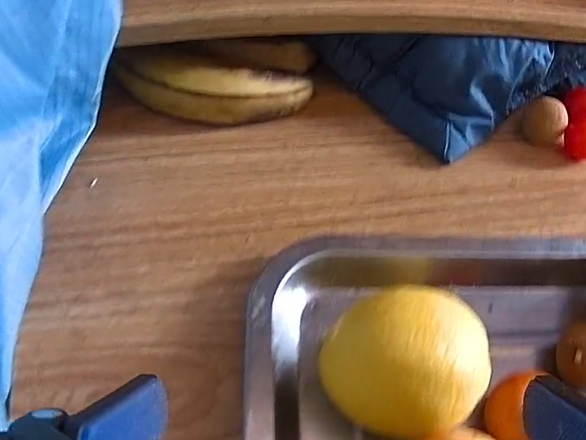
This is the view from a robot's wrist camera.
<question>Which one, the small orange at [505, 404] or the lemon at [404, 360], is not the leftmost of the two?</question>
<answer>the small orange</answer>
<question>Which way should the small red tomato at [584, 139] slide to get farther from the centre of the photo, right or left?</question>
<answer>right</answer>
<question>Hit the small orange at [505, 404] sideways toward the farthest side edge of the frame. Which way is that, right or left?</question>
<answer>left</answer>
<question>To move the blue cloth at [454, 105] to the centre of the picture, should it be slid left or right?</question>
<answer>left</answer>
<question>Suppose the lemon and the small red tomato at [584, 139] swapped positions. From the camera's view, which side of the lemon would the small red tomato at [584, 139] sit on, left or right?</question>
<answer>left</answer>
